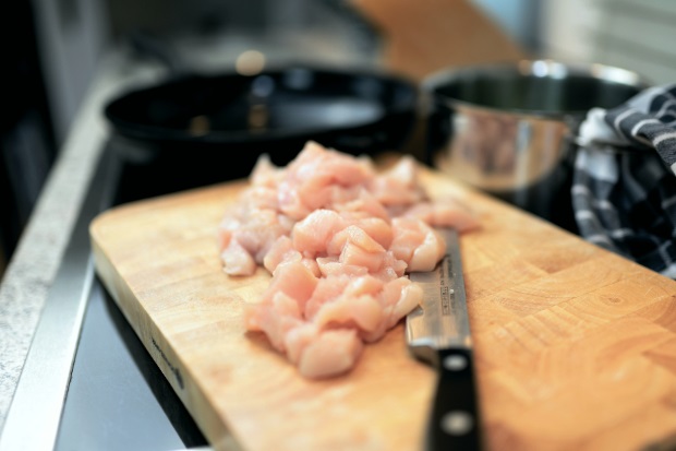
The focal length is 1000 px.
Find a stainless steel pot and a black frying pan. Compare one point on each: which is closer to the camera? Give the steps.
Stainless steel pot: pixel (520, 126), depth: about 76.0 cm
Black frying pan: pixel (264, 118), depth: about 98.2 cm
Comparison: 76.0 < 98.2
Answer: stainless steel pot
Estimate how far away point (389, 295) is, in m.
0.644
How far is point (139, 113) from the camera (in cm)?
93.6
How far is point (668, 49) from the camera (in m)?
1.235
